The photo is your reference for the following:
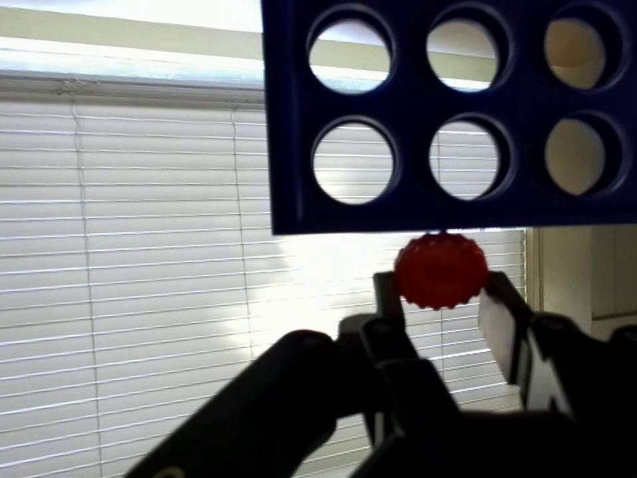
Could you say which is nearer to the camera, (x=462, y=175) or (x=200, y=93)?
(x=200, y=93)

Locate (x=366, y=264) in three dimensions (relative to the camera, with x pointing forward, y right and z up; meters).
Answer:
(0.775, 0.078, -0.041)

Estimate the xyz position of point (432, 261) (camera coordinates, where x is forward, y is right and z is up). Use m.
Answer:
(0.152, 0.036, -0.007)

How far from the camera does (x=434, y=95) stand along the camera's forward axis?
13.8 centimetres

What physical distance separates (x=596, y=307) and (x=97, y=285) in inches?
32.04

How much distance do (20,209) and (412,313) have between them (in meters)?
0.567

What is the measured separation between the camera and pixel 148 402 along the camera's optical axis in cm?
67.8

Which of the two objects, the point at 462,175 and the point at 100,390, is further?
the point at 462,175

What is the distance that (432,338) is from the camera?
80.1 centimetres

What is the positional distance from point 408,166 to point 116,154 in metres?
0.603

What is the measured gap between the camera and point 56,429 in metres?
0.646

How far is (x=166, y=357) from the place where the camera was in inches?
26.94

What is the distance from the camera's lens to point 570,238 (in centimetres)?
81.9

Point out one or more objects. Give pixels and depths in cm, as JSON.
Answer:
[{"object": "red disc", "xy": [440, 271], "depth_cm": 15.3}, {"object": "blue upright grid board", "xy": [404, 212], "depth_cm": 14.0}]

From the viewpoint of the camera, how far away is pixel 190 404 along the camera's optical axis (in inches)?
27.36

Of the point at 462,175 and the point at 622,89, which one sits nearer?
the point at 622,89

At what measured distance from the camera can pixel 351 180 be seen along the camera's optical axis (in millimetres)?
755

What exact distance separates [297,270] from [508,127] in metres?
0.613
